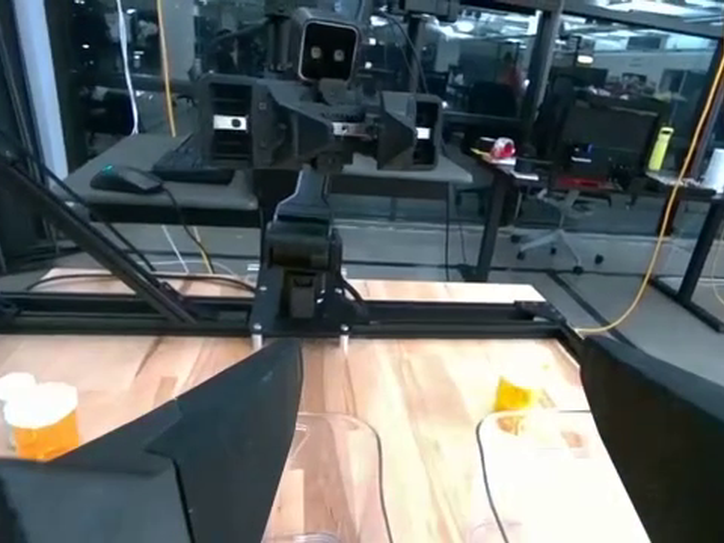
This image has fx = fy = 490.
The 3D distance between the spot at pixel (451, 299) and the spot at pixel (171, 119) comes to 3.17 m.
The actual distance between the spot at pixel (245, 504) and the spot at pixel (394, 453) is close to 0.41 m.
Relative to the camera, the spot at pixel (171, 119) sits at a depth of 3.38 m.
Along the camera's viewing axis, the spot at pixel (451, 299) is 0.74 m out.
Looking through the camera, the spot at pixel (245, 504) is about 0.08 m away.
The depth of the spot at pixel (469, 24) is 3.24 m.
